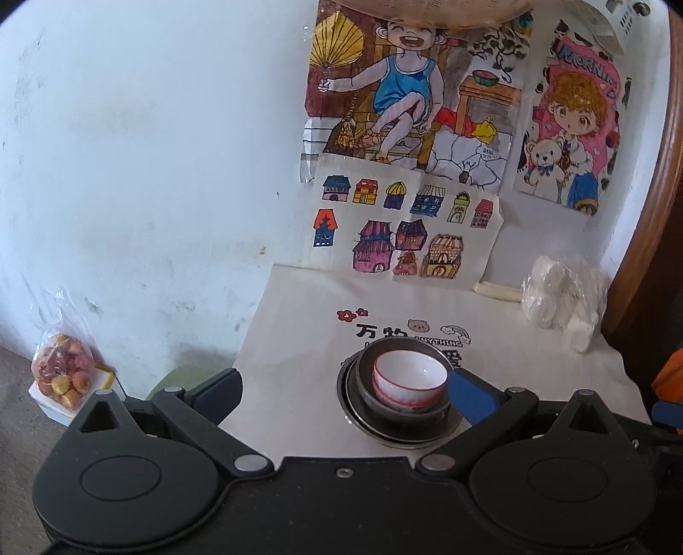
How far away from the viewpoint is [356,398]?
1.193ft

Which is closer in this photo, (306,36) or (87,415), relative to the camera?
(87,415)

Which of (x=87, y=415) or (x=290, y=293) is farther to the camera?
(x=290, y=293)

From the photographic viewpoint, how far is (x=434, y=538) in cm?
3.9

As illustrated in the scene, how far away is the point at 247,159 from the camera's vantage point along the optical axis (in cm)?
51.5

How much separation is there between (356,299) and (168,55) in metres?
0.59

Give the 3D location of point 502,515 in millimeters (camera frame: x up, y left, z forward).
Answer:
(-39, -28, 41)

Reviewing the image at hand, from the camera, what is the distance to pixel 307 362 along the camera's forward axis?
442 millimetres

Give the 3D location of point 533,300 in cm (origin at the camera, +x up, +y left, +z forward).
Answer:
(-1.2, -38.0, 56.4)

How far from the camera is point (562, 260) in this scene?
525mm

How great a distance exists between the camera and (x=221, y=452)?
0.201ft

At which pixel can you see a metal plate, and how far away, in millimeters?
(397, 440), 326 millimeters

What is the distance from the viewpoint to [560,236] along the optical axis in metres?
0.58

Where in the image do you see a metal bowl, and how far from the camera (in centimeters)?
[372,393], 35.5 centimeters

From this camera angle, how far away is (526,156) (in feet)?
1.62

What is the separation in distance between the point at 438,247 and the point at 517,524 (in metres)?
0.61

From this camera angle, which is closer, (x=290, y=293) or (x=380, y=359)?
(x=380, y=359)

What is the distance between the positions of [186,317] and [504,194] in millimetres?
771

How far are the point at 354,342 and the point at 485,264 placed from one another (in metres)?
0.35
